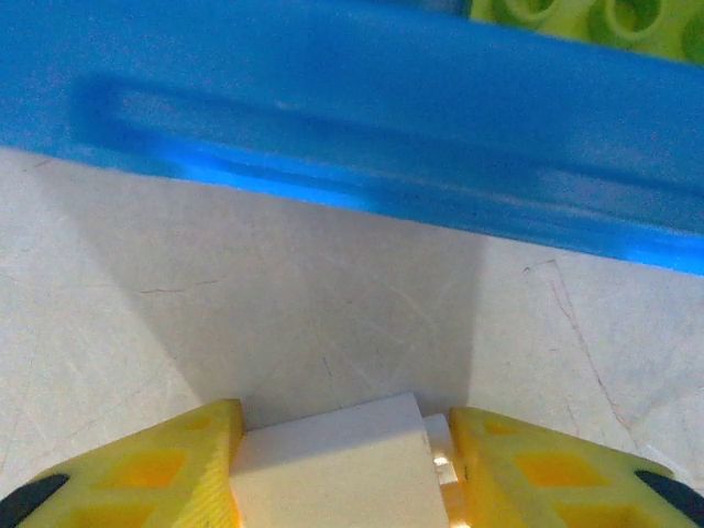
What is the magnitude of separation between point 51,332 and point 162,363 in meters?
0.025

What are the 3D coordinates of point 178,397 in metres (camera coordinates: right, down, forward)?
(-0.037, 0.029, 0.094)

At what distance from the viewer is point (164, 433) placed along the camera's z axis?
0.076 meters

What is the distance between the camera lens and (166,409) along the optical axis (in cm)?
9.4

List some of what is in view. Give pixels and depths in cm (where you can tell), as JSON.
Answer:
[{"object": "cream lego", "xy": [330, 473], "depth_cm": 7.7}, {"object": "blue tray wall", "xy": [385, 121]}]

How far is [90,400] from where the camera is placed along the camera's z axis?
0.094 metres

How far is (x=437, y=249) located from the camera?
8.9 cm

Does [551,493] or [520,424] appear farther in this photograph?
[520,424]

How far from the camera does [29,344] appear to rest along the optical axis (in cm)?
9.2

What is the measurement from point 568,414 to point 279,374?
64mm

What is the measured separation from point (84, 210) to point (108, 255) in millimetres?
10

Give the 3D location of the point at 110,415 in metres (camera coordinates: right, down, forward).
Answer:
(-0.052, 0.033, 0.095)

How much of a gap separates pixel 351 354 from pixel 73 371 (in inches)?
2.39

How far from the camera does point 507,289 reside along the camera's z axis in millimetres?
90

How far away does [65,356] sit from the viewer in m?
0.093

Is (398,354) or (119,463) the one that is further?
(398,354)

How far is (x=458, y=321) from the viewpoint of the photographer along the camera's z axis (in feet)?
0.299
